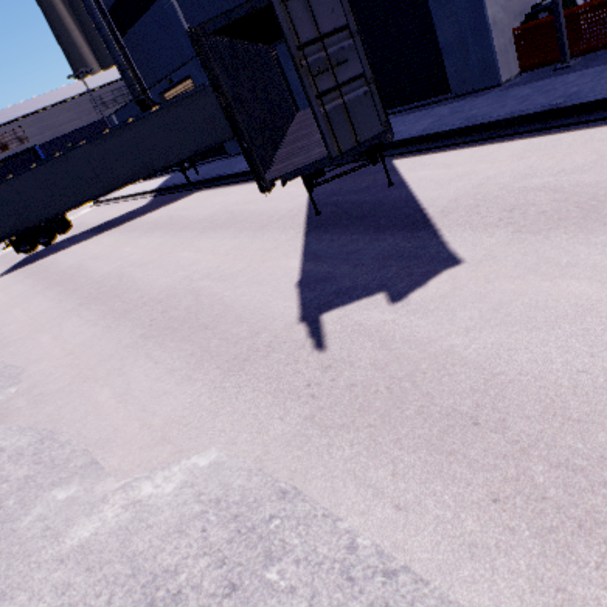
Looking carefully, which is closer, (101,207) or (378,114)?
(378,114)

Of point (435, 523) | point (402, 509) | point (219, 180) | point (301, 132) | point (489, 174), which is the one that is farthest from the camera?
point (219, 180)

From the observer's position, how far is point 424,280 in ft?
20.5

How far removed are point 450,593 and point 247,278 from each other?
7.01 m

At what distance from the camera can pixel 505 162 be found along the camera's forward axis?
8938 millimetres

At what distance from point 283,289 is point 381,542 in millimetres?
5141

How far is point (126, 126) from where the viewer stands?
912 inches

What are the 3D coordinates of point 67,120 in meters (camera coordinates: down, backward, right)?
(-17.89, -50.86, -23.04)

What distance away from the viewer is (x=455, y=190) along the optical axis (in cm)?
872

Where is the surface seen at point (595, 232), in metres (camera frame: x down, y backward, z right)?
(-0.81, -5.54, 3.34)

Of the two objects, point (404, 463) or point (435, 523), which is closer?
point (435, 523)

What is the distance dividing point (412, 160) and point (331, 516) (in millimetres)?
9867

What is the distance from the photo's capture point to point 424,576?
9.51ft

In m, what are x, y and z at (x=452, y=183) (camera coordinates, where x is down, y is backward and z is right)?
(-2.18, -9.09, 2.75)

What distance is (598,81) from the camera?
10.1 meters

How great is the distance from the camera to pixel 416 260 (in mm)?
6864

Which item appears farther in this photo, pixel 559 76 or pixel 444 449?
pixel 559 76

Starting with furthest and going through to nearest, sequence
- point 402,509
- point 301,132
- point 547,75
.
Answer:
point 547,75 → point 301,132 → point 402,509

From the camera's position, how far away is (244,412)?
5.32 m

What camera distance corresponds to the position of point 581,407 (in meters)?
3.50

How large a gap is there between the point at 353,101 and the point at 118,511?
598cm

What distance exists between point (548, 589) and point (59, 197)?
86.8 ft

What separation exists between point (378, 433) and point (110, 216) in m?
27.0
